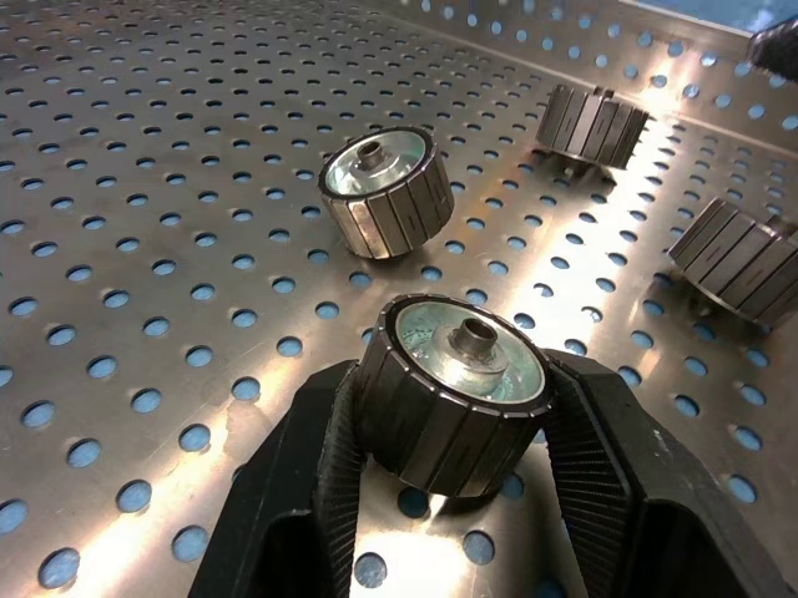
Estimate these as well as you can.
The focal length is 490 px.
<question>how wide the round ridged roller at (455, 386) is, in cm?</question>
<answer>The round ridged roller at (455, 386): about 3.6 centimeters.</answer>
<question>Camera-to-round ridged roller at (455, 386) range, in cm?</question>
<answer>I'd estimate 8.3 centimeters.</answer>
